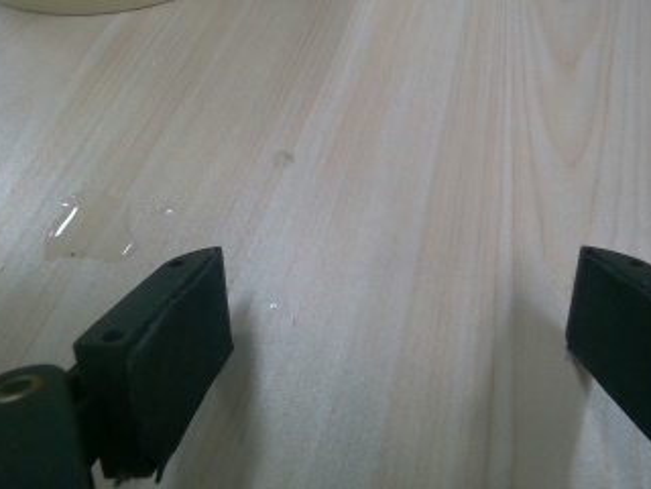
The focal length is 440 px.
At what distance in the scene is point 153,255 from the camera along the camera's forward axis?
0.115 metres

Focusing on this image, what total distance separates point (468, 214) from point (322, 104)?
58mm

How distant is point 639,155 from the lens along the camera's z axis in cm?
12.3

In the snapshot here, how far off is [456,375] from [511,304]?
0.023m

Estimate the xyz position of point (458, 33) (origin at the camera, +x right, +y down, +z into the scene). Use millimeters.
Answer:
(47, -74, 152)

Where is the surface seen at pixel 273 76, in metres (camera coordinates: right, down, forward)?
(-0.017, -0.055, 0.146)

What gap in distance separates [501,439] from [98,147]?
0.434ft

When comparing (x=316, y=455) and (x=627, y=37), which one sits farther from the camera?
(x=627, y=37)

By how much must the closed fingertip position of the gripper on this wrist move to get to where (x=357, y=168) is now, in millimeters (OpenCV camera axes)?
(-8, -29, 13)

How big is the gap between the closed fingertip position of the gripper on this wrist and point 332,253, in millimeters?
16

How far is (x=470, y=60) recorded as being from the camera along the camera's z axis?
0.145 meters

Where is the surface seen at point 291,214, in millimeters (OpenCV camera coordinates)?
(-9, -8, 119)

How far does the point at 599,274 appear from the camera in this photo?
78 mm

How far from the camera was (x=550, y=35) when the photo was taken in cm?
15.0

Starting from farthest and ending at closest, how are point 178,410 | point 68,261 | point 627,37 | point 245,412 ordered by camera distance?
1. point 627,37
2. point 68,261
3. point 245,412
4. point 178,410

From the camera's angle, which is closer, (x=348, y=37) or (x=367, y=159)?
(x=367, y=159)

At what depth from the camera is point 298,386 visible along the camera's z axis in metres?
0.097

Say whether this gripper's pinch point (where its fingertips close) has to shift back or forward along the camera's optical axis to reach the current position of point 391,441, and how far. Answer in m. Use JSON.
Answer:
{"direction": "back", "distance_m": 0.022}

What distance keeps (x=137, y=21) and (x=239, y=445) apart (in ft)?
0.490

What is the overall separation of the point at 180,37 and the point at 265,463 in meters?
0.140

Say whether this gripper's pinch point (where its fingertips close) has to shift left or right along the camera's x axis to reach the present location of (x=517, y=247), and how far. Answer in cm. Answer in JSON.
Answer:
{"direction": "right", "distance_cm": 3.2}

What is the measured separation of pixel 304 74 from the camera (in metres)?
0.146

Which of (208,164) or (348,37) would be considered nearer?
(208,164)

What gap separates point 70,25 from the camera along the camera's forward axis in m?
0.163

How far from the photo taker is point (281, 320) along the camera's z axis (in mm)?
105

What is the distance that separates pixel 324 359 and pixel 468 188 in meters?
0.061

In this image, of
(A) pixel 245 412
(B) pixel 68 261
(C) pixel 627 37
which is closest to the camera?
(A) pixel 245 412
